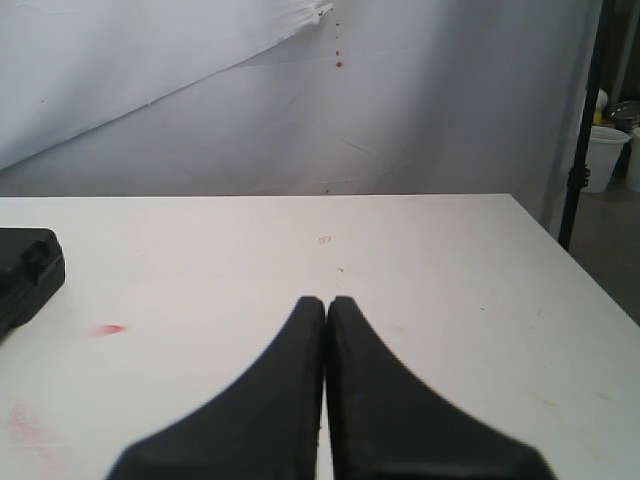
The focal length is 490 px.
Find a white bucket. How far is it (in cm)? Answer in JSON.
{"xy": [607, 140], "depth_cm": 262.3}
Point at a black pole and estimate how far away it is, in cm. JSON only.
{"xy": [578, 174], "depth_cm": 95.4}
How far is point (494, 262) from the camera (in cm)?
55.3
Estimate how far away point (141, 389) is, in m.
0.37
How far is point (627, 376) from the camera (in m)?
0.40
